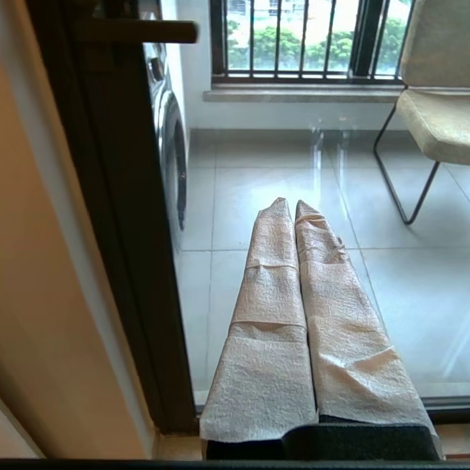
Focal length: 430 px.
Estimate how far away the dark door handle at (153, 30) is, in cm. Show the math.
Real size ≈ 12.2 cm
Opposite edges: (74, 29), (198, 32)
Apparent size = √((198 - 74)² + (32 - 29)²) = 124 px
Depth = focal length × real size / apparent size = 430 × 12.2 / 124 = 42.3 cm
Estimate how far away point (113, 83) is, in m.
0.491
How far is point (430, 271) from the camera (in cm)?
154.7
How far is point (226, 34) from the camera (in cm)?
185.0
